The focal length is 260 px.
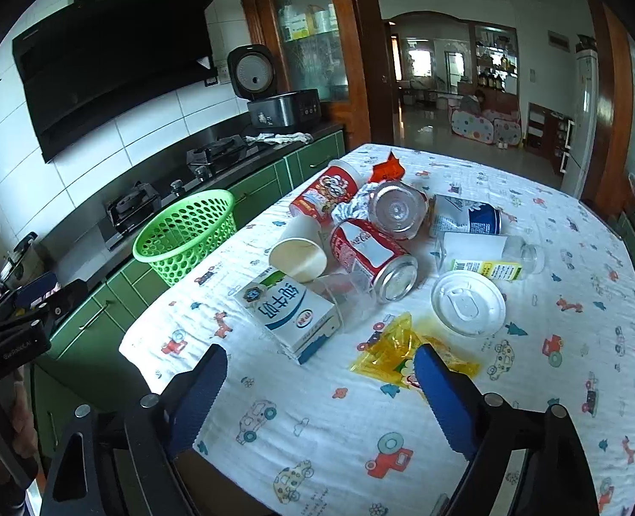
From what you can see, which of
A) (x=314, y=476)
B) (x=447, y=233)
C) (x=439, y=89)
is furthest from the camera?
(x=439, y=89)

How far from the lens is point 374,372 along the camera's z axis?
214 millimetres

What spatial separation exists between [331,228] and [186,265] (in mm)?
306

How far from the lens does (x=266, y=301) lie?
27.7 centimetres

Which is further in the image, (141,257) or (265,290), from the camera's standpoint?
(141,257)

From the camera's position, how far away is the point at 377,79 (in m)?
1.03

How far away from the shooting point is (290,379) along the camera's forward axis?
24.5cm

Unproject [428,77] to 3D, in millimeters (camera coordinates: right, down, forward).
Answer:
(2224, -3711, 4049)

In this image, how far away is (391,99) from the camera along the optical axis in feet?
3.88

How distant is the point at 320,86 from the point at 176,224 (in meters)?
1.06

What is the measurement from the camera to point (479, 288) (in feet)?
0.90

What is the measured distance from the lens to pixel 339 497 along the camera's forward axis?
5.85 inches

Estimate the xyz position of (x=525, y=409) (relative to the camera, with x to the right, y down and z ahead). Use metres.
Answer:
(0.206, 0.143, 0.163)

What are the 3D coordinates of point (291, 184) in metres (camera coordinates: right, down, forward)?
(-0.107, -0.301, 1.034)

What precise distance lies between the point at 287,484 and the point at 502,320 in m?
0.28

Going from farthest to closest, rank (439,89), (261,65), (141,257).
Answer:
1. (439,89)
2. (261,65)
3. (141,257)

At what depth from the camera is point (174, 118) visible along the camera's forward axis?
0.99 meters

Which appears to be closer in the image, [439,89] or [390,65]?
[390,65]

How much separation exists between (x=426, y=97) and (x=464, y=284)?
582.9 cm

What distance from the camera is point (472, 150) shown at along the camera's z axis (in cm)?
273.6

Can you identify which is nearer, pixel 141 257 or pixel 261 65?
pixel 141 257

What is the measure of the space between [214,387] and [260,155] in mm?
942

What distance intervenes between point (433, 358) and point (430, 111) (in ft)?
18.59
